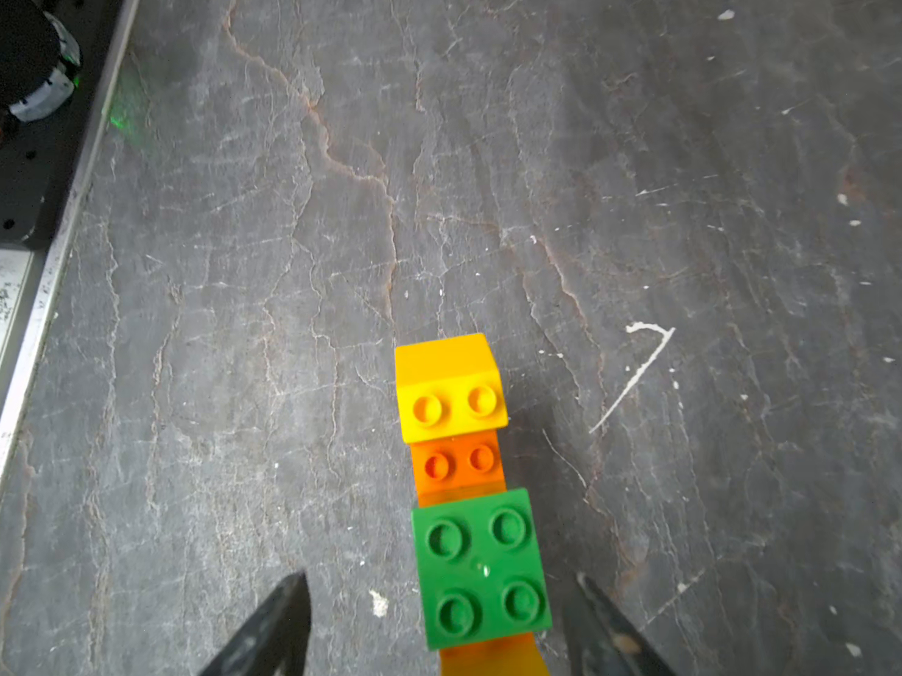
Width of the green brick please. Report lengths in centimetres. Return JSON. Answer: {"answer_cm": 3.1}
